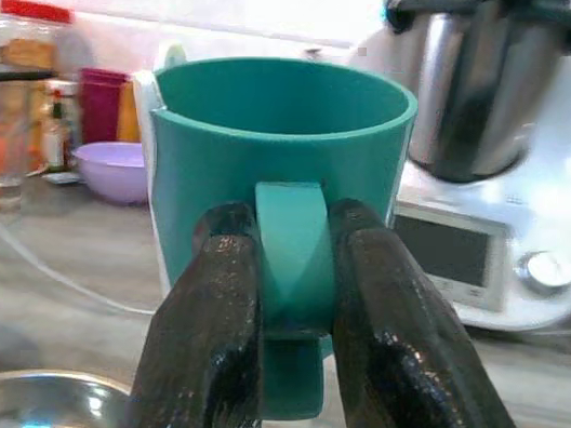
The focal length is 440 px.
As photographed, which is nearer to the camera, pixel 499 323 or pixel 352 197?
pixel 352 197

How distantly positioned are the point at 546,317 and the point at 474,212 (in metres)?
0.107

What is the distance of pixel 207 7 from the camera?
68.2cm

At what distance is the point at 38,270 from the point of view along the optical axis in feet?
1.272

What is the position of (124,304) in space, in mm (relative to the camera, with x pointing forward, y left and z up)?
(359, 132, -74)

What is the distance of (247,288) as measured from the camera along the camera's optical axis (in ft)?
0.216

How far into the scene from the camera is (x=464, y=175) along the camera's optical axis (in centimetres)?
42.2

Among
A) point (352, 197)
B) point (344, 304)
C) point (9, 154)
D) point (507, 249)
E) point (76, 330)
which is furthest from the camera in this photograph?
point (9, 154)

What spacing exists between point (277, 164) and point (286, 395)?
0.160 ft

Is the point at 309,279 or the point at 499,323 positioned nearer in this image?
the point at 309,279

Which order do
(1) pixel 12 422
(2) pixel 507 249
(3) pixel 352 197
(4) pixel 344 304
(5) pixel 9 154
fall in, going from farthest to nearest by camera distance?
(5) pixel 9 154 > (2) pixel 507 249 > (1) pixel 12 422 > (3) pixel 352 197 > (4) pixel 344 304

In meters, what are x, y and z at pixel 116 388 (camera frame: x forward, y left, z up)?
(0.229, 0.089, -0.091)

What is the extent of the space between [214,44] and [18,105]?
0.318m

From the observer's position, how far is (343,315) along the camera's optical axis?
71mm

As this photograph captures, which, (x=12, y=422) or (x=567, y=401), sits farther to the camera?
(x=567, y=401)

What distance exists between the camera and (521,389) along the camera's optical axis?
0.332 m

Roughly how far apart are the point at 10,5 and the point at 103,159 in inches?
11.63

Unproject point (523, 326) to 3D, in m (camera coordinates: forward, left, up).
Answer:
(0.362, -0.195, -0.093)

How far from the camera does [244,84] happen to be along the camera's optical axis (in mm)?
157

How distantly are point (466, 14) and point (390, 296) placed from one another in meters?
0.399

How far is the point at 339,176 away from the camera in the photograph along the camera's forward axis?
0.099m

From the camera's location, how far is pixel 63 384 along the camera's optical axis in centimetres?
22.5

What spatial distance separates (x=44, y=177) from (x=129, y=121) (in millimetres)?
145
